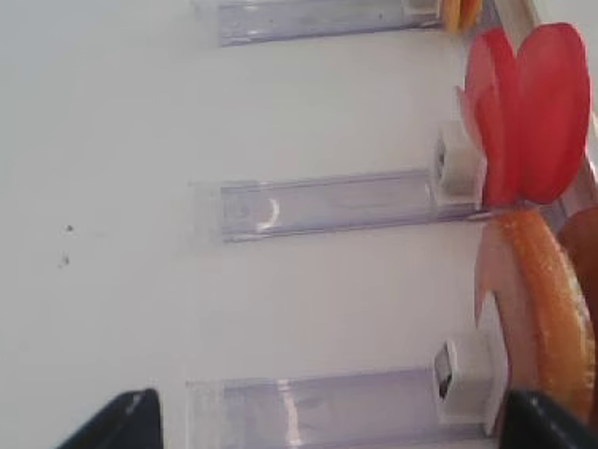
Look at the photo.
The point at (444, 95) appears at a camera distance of 44 centimeters.
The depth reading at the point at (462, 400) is 30 centimeters.
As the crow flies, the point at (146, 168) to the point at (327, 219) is 10 centimeters.
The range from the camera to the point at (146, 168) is 42 centimeters.
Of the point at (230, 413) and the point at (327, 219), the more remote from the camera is the point at (327, 219).
